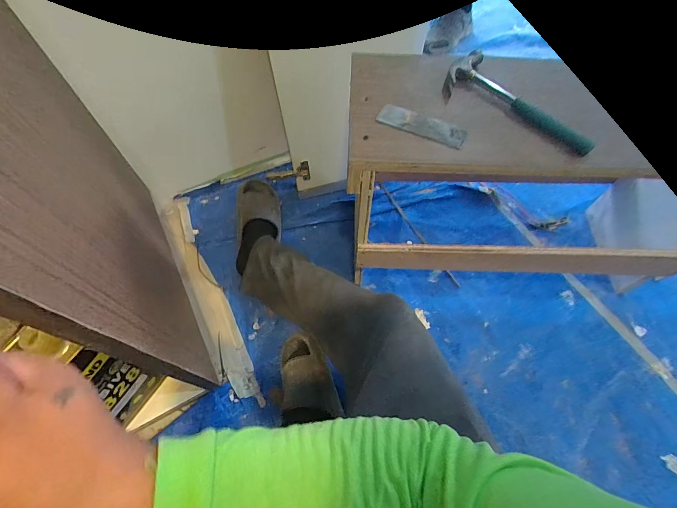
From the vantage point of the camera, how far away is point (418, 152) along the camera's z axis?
0.492m

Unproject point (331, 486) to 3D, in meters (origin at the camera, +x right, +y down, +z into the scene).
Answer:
(-0.005, 0.159, 0.230)

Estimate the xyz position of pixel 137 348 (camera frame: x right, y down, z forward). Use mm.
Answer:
(-230, 108, 383)

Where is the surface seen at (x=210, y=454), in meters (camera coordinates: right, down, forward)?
(-0.080, 0.125, 0.210)

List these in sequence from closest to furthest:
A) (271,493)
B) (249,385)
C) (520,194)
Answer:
(271,493)
(249,385)
(520,194)

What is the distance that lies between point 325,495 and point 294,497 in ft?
0.069

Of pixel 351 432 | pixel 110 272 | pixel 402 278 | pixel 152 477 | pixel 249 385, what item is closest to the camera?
pixel 152 477

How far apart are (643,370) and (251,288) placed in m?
0.866

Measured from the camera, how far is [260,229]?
80.4 cm

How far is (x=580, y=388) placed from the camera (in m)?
0.689

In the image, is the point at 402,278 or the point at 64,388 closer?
the point at 64,388

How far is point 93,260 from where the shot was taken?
38.3 centimetres

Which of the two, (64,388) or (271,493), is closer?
(64,388)

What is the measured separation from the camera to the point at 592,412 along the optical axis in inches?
26.07

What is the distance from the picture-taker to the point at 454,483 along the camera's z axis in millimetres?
231

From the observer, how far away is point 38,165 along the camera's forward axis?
36.7 cm

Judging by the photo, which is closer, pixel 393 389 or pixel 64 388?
pixel 64 388

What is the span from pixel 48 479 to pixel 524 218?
102.6 cm

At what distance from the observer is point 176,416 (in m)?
0.707

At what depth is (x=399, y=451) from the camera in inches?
10.01

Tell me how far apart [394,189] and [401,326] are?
0.602 metres

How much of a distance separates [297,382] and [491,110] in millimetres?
577

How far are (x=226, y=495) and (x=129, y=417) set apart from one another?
0.492 m
